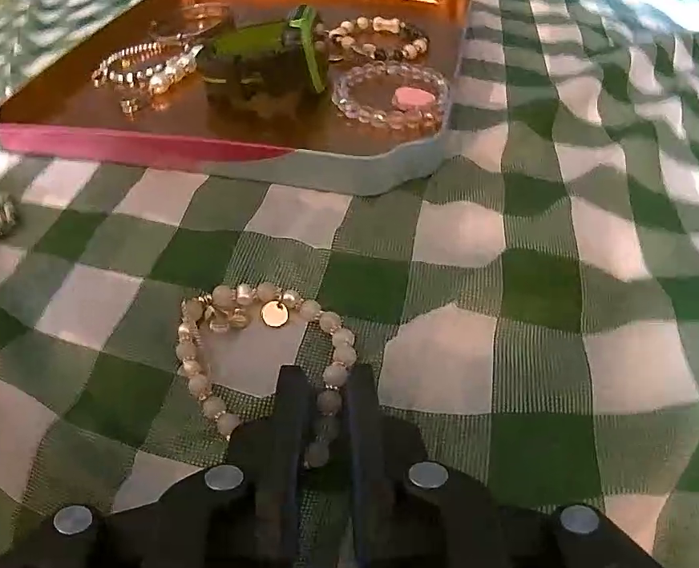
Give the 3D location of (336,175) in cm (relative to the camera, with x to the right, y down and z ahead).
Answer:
(-0.5, -3.9, 17.6)

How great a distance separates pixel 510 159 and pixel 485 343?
0.094 meters

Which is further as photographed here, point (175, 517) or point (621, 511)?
point (621, 511)

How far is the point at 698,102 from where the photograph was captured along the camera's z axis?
23.9 cm

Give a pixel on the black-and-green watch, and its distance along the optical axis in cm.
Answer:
(261, 61), 20.8 cm

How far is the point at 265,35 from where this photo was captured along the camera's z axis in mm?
239

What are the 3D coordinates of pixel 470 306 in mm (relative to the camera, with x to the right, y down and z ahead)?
(36, 7, 145)

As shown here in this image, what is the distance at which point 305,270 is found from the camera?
158 millimetres

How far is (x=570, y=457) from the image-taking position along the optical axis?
10.6cm

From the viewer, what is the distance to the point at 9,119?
0.225m

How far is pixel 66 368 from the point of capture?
5.28 inches

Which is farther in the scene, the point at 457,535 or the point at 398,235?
the point at 398,235

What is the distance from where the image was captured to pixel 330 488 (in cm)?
11.3

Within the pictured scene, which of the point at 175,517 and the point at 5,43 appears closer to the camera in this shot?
the point at 175,517

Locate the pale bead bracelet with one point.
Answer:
(204,341)

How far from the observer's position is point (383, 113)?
0.692ft

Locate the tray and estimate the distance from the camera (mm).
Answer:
(188, 145), 183 mm

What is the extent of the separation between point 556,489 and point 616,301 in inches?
2.68

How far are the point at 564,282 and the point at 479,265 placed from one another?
0.094ft

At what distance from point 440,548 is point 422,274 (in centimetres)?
10.0
